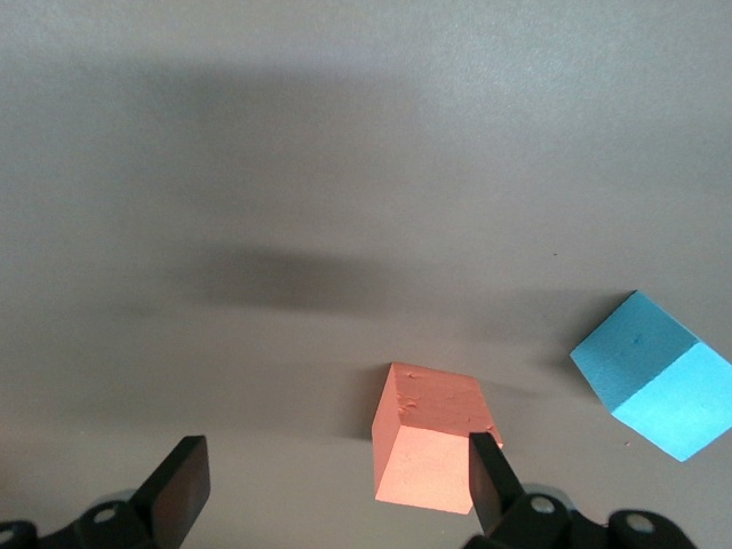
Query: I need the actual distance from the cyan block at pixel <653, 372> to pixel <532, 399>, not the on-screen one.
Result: roughly 0.090 m
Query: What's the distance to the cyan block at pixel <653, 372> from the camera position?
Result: roughly 0.233 m
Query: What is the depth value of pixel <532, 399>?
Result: roughly 0.308 m
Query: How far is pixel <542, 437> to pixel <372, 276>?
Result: roughly 0.180 m
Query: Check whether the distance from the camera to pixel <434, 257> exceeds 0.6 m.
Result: nope
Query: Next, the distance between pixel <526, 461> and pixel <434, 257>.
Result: roughly 0.183 m
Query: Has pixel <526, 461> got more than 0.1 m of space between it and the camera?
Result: yep
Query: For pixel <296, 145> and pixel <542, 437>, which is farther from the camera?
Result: pixel <542, 437>
